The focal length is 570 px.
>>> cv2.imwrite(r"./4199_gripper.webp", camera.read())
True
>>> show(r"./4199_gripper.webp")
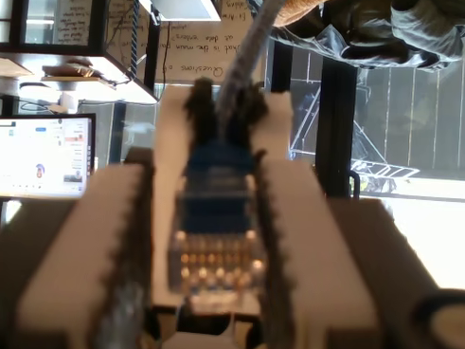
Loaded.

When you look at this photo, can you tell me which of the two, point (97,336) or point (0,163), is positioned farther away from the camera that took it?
Between point (97,336) and point (0,163), the more distant from the lens is point (0,163).
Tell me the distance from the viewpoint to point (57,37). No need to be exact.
From the viewpoint of this photo, point (57,37) is 238 centimetres away.
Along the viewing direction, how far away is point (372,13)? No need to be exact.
The distance from the camera to point (372,13) is 187 centimetres.
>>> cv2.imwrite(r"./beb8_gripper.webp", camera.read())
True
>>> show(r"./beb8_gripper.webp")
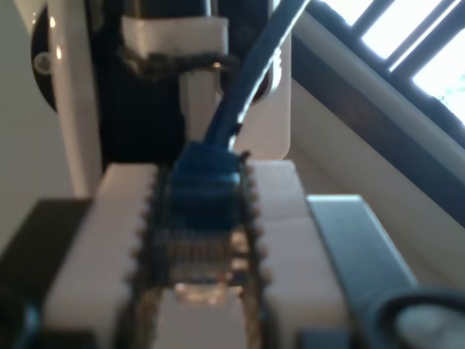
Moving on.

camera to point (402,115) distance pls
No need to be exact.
The distance between the lens and point (402,115) is 277 centimetres.
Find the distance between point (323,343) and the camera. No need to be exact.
As far as I can tell, point (323,343) is 7 centimetres from the camera.
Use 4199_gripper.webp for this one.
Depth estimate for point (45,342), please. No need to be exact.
Point (45,342) is at a depth of 7 centimetres.
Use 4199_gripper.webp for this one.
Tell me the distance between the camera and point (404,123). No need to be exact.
Point (404,123) has a depth from the camera of 346 centimetres.
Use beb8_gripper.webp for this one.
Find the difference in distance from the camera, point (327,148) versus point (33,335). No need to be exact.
The depth offset of point (327,148) relative to point (33,335) is 285 centimetres.
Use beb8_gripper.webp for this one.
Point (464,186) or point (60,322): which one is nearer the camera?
Of point (60,322) and point (464,186), the one nearer the lens is point (60,322).
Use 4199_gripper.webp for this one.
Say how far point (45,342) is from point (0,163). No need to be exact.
The 3D distance between point (45,342) and point (0,163) comes to 223 centimetres.
